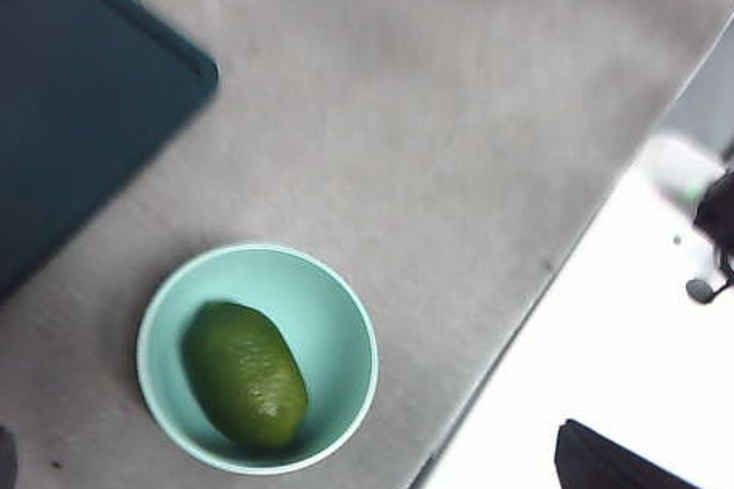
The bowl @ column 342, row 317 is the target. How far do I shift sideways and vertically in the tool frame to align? 2.8 centimetres to the right / 9.3 centimetres down
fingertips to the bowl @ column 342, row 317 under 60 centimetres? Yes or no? yes
